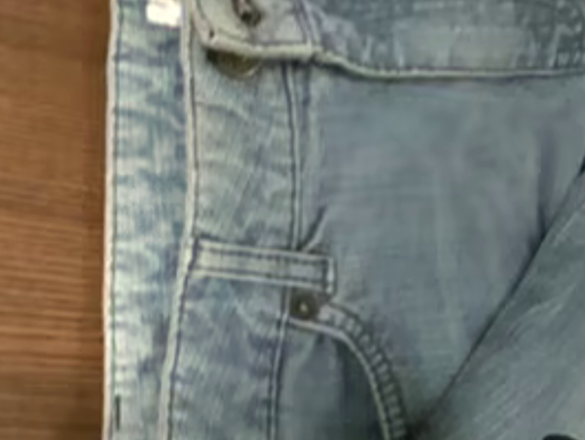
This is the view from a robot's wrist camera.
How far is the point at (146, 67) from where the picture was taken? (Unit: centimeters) Approximately 22.9 cm
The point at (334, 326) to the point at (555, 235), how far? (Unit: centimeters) Approximately 10.4 cm
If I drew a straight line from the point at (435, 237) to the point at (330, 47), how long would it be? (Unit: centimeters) Approximately 8.2 cm
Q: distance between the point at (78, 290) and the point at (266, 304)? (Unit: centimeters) Approximately 6.3 cm
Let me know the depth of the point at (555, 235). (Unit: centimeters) Approximately 29.9 cm
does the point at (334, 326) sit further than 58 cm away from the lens No
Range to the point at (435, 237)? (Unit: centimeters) Approximately 27.7 cm
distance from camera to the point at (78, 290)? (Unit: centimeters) Approximately 22.4 cm
